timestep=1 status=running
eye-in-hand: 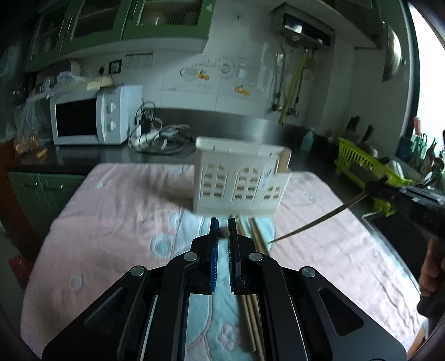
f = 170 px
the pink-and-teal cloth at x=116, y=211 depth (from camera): 30.0 cm
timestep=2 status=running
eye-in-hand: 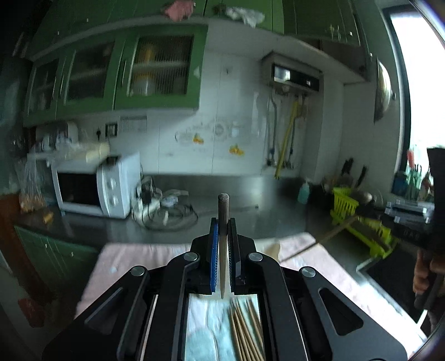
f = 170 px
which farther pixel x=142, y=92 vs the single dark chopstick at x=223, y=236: Pixel x=142, y=92
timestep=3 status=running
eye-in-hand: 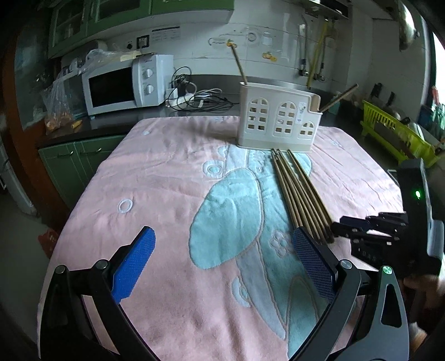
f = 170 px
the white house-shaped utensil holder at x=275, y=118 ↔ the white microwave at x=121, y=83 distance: 69.3 cm
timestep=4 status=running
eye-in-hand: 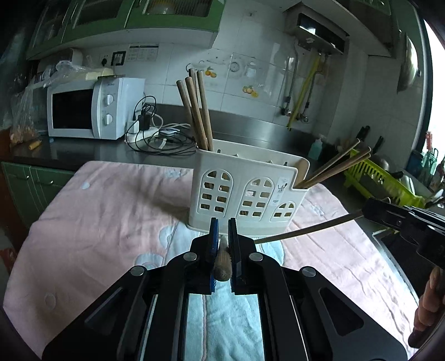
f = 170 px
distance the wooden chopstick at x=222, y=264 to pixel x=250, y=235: 23.1 cm
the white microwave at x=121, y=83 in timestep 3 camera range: 58.5 cm
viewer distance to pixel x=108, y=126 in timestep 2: 83.2 cm
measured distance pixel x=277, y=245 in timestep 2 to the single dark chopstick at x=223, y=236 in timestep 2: 31.9 cm
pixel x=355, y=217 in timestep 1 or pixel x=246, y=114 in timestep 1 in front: Pixel x=355, y=217 in timestep 1
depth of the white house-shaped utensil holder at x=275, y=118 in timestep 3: 34.0 cm
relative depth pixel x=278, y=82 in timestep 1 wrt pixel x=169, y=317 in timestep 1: 89.9 cm
